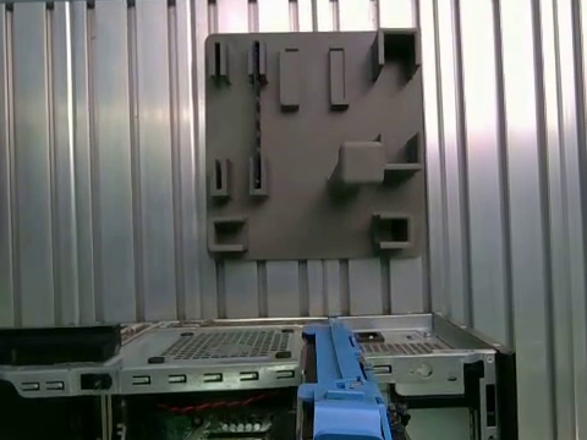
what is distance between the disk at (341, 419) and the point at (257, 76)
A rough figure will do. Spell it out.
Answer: Three hundred seventy-six millimetres.
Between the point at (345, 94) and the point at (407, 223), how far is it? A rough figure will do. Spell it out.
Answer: One hundred thirty-four millimetres.
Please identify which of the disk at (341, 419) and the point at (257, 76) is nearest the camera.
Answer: The disk at (341, 419).
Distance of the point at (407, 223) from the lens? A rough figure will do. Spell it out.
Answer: Four hundred twenty-one millimetres.
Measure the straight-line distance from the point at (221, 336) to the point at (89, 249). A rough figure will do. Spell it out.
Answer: One hundred eighty millimetres.
